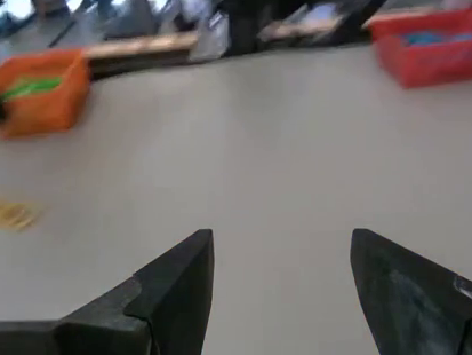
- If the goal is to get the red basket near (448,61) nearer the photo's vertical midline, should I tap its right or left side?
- Right.
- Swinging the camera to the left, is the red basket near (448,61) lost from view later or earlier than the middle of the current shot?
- Earlier.
